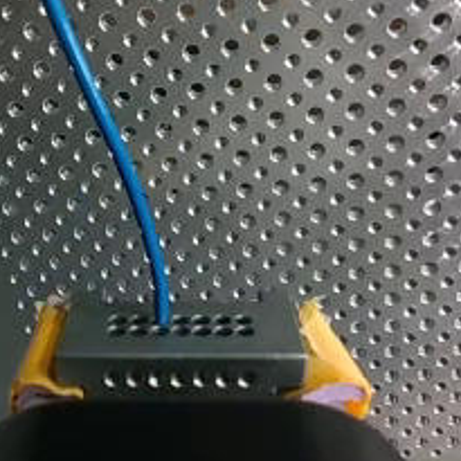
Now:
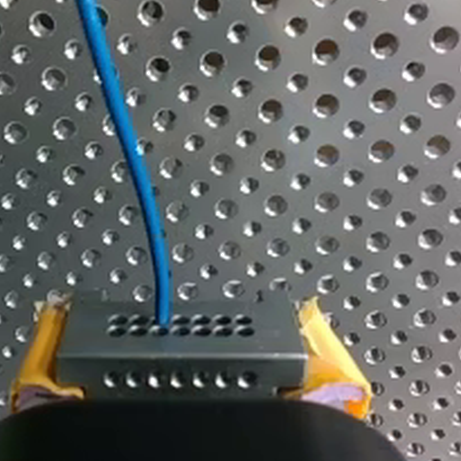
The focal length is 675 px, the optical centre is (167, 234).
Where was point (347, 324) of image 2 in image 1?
hidden
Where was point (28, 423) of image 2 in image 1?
on the gripper
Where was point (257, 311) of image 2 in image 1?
on the gripper
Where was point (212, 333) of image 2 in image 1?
on the gripper
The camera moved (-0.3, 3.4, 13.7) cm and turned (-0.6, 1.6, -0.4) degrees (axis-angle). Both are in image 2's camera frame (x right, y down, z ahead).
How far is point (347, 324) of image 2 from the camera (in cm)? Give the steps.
In image 1: hidden, so can't triangulate
Depth ≈ 30.1 cm
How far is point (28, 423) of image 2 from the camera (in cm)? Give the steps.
In image 1: it moves with the camera, so can't triangulate
Depth ≈ 8.2 cm
